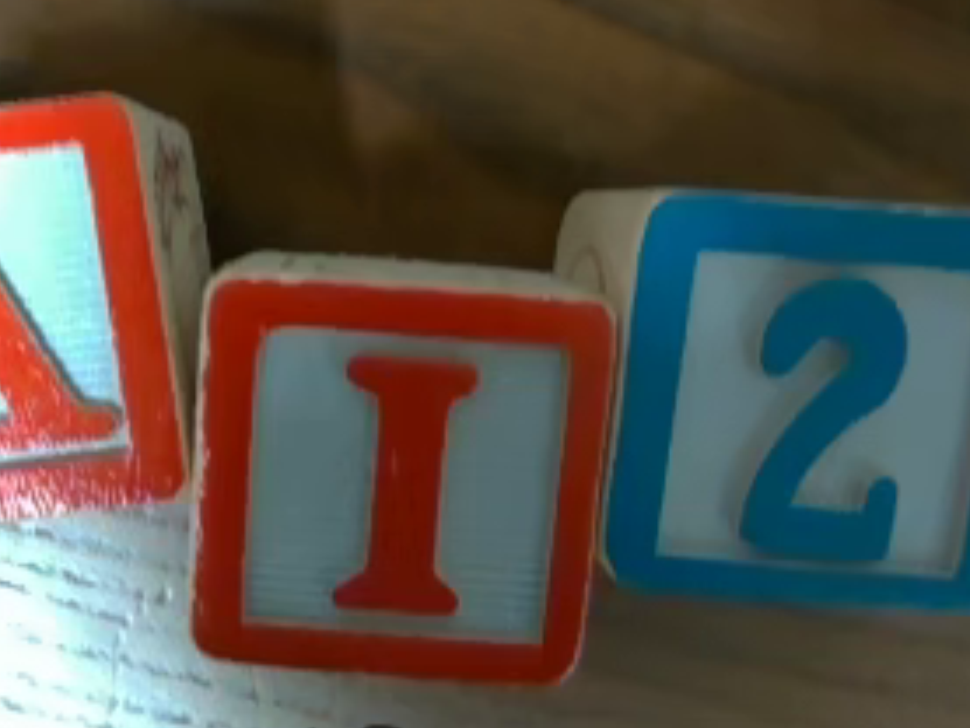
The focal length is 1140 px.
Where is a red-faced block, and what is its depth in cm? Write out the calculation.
Location: (400, 390)
Endpoints: (201, 453), (599, 482)
Size in pixels = √((599 - 201)² + (482 - 453)²) = 399 px
True size ≈ 3.0 cm
Depth = focal length × true size / size in pixels = 1140 × 3.0 / 399 = 8.6 cm
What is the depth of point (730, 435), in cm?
8.5
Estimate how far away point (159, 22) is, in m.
0.108
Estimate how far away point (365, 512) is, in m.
0.086
